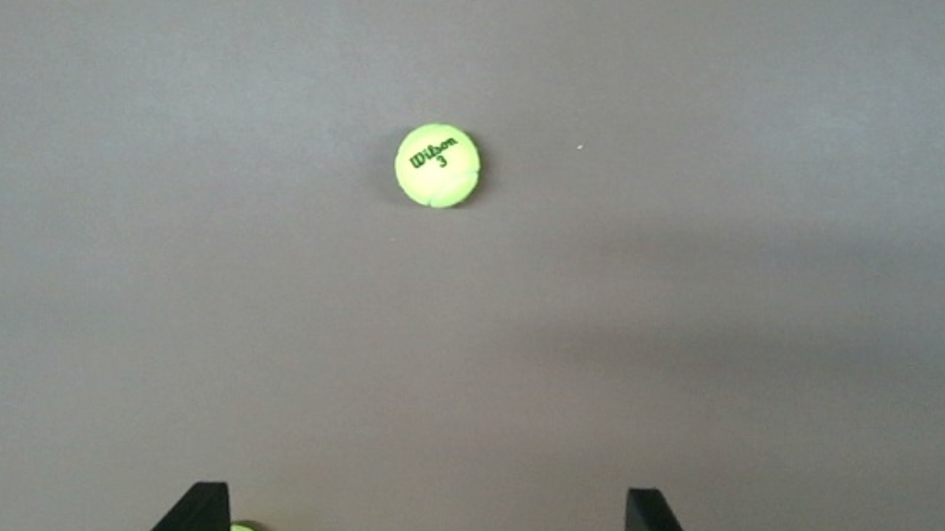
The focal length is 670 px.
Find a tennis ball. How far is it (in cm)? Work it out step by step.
Pixel: (437, 159)
Edges: (395, 166), (480, 166)
Size in pixels = 480 − 395 = 85 px
Real size ≈ 6.8 cm
Depth = focal length × real size ÷ size in pixels = 670 × 6.8 ÷ 85 = 53.6 cm
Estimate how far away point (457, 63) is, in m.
0.575
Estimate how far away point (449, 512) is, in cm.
64.2
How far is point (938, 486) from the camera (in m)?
0.619
